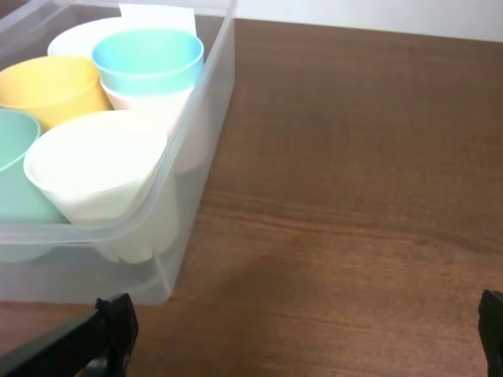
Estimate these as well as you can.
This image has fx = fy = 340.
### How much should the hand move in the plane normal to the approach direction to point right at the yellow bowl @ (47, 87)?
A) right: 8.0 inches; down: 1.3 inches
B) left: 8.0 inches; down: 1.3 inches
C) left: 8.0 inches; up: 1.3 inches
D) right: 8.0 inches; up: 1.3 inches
C) left: 8.0 inches; up: 1.3 inches

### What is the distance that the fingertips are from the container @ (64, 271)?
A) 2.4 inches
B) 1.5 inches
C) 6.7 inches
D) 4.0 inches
C) 6.7 inches

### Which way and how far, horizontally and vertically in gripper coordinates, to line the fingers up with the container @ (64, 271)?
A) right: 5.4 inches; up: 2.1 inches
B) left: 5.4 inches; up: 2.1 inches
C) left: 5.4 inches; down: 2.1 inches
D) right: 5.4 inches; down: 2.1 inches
C) left: 5.4 inches; down: 2.1 inches

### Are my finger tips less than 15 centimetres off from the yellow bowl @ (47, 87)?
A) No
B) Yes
A) No

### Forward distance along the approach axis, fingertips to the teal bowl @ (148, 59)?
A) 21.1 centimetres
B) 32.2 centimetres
A) 21.1 centimetres

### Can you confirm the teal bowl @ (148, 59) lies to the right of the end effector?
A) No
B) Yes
A) No

